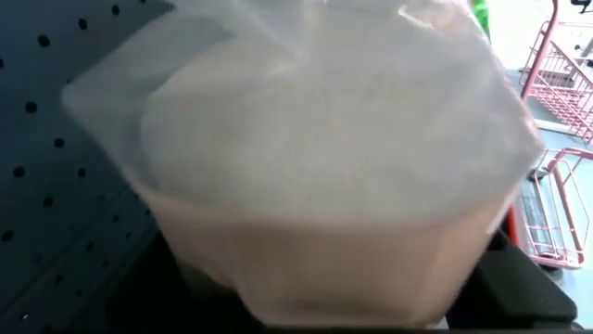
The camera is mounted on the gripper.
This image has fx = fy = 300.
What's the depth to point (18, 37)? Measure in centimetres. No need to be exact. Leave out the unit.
17
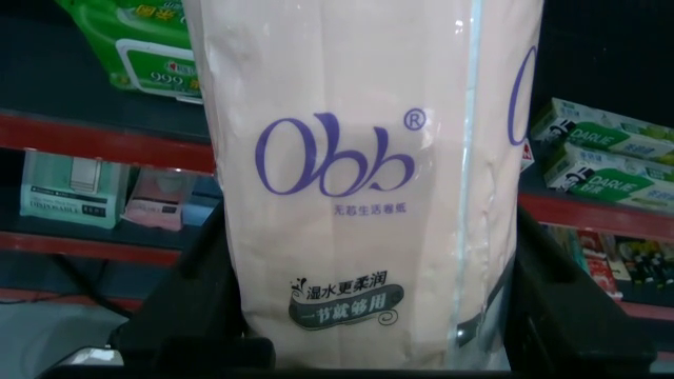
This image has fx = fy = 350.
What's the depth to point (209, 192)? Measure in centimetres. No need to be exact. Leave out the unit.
75
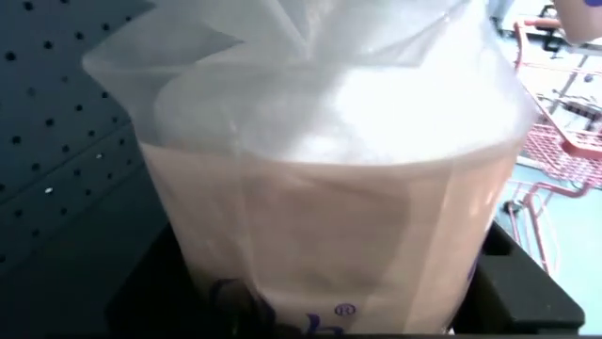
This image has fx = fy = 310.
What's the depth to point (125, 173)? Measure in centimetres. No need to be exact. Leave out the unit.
34
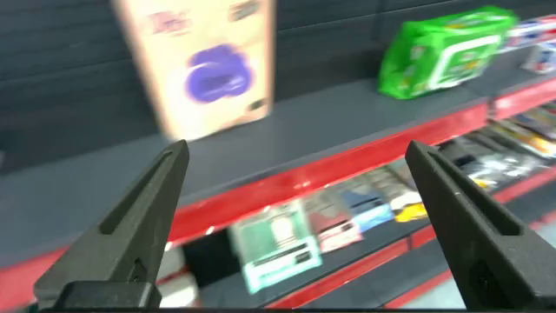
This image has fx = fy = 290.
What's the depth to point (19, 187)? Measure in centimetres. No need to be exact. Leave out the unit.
35
